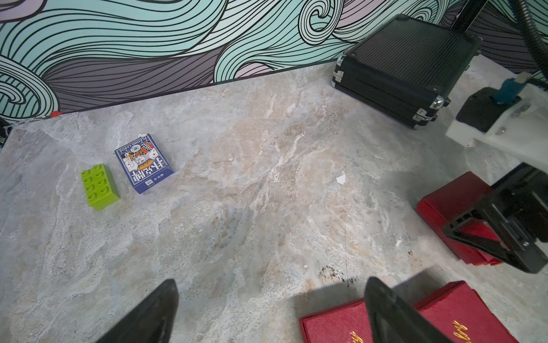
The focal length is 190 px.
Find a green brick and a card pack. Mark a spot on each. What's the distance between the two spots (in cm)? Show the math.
Green brick: pixel (99, 187), depth ≈ 28.8 cm
Card pack: pixel (144, 163), depth ≈ 30.9 cm
Difference across the image ≈ 6.4 cm
Depth difference = 30.9 − 28.8 = 2.1 cm
Distance = √(difference across the image² + depth difference²) = √(6.4² + 2.1²) = 6.7 cm
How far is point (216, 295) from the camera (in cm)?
23.1
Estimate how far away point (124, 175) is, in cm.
32.2
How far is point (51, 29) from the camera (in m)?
0.325
